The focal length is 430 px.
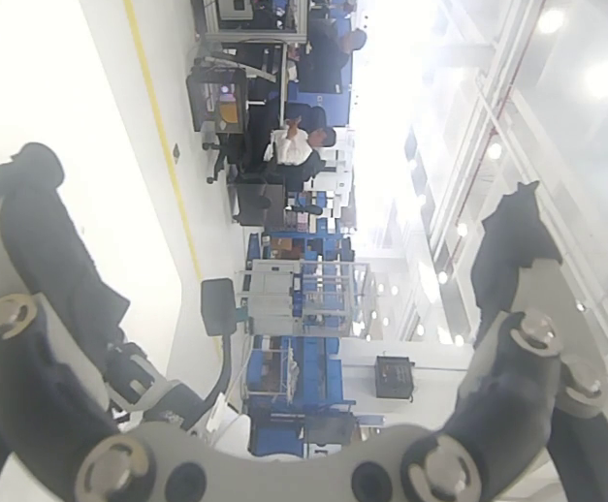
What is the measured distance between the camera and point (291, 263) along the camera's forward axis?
669.2cm

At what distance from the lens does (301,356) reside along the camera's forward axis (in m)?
7.38

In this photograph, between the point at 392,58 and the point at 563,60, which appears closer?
the point at 563,60

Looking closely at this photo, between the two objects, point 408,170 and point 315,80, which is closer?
point 315,80

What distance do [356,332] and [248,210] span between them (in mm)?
3860

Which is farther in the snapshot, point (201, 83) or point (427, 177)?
point (427, 177)

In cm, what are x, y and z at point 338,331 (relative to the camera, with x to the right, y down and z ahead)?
(54.3, 120.2, 725.0)

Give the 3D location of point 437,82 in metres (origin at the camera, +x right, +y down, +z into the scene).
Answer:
(2.219, -2.829, 6.858)

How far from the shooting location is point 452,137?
7.29m

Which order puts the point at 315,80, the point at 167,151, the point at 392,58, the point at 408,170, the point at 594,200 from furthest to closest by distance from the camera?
the point at 408,170 > the point at 392,58 > the point at 594,200 > the point at 315,80 > the point at 167,151

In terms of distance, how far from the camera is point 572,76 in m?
5.13

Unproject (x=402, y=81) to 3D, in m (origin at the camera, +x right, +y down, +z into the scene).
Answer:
(1.576, -2.733, 6.568)

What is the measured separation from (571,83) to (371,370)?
515.5cm

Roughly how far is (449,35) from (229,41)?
4.95 metres

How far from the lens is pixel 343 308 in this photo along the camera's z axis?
276.70 inches

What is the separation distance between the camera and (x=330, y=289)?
6.99m

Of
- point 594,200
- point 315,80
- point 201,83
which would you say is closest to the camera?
point 201,83

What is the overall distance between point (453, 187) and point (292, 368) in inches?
158.47

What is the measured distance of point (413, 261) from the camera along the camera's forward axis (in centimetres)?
777.6

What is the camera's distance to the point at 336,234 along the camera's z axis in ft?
23.45

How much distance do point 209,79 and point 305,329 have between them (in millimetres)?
4688

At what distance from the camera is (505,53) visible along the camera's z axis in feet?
19.56

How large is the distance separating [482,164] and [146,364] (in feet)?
24.44
